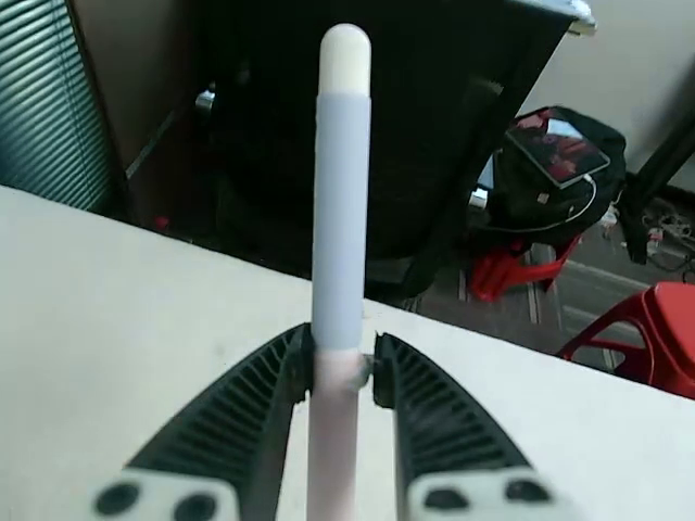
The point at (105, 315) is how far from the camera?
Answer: 17.0 in
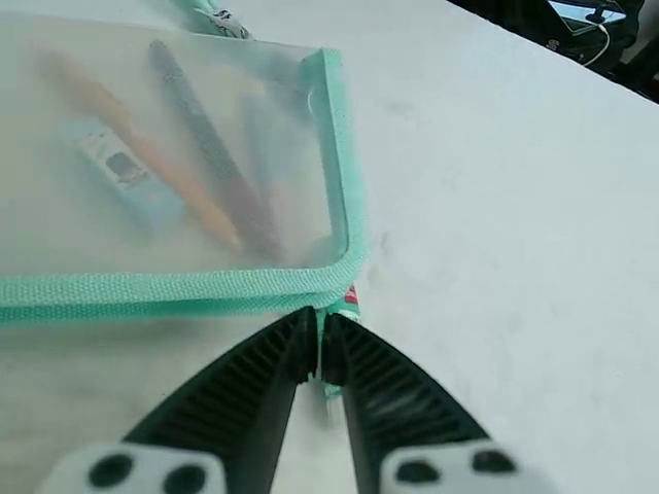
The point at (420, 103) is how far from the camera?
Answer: 12.1 in
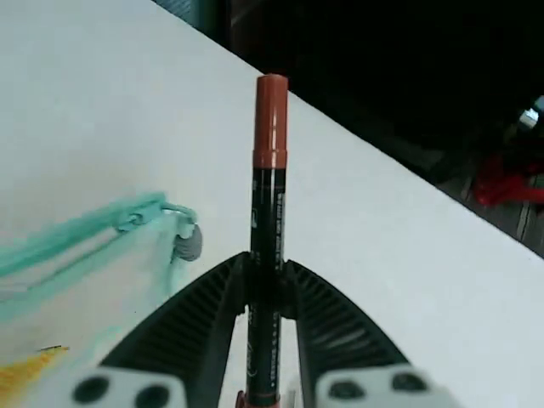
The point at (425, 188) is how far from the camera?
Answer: 19.2 in
